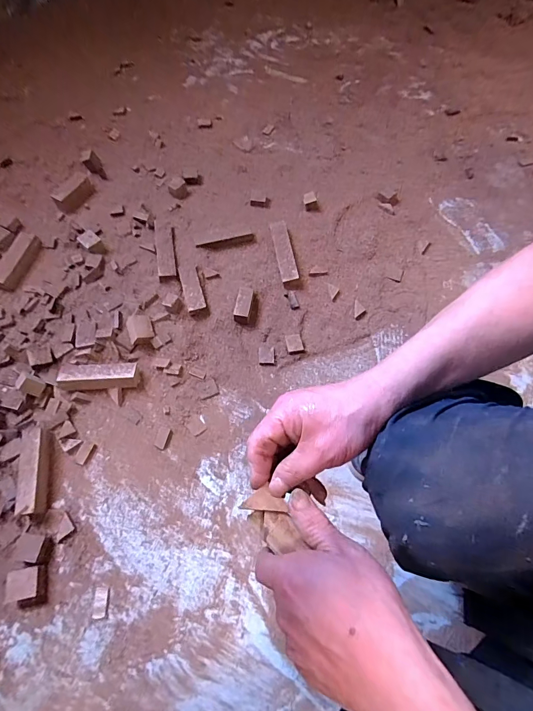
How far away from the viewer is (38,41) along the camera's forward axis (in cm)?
105.4

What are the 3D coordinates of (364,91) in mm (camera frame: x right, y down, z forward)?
(290, -781, 1070)

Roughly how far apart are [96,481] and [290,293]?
499mm

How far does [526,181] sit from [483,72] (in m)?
0.459

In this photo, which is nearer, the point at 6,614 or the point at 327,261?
the point at 6,614

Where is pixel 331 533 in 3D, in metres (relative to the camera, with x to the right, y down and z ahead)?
(0.047, 0.129, 0.263)

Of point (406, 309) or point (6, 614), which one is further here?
point (406, 309)

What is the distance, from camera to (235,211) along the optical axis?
0.840 m

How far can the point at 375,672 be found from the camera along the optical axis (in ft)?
0.659

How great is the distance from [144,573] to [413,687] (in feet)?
1.549

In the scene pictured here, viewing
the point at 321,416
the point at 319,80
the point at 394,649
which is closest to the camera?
the point at 394,649

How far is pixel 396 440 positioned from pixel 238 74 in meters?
1.177

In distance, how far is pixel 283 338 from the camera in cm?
71.7

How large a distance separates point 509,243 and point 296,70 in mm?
781

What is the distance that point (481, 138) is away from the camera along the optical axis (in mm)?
1015

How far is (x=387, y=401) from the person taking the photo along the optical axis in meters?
0.282

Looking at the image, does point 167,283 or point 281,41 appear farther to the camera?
point 281,41

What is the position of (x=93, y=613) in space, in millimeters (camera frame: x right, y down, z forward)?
(-252, 376, 526)

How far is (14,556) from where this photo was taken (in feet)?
1.788

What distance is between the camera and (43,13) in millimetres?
1047

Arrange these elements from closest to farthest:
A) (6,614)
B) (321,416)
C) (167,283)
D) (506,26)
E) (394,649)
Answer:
(394,649)
(321,416)
(6,614)
(167,283)
(506,26)

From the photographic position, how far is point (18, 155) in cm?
88.5

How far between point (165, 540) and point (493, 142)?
1.268m
